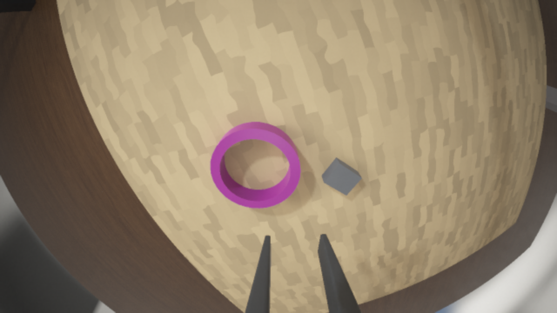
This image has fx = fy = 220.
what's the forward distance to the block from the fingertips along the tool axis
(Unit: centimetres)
The axial distance from the jaws to the block is 12 cm.
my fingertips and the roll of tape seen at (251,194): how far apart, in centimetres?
Measured from the fingertips, the roll of tape is 15 cm away.
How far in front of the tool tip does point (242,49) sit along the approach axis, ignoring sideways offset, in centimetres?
Point (242,49) lies ahead of the gripper tips, along the gripper axis, by 14 cm.
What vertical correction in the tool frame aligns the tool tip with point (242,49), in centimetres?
The up/down move of the end effector in its own frame that lines it up with point (242,49) is 11 cm up.
